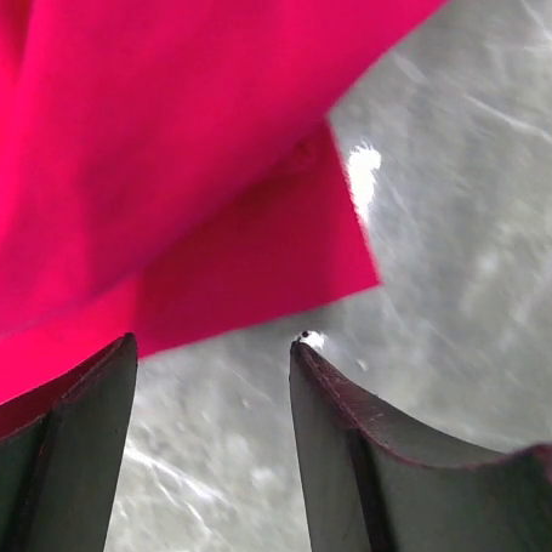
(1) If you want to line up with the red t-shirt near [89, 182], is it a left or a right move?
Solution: left
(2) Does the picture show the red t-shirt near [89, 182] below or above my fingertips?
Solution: above
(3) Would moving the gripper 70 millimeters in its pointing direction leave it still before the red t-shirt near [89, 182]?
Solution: no
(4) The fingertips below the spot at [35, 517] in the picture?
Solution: no
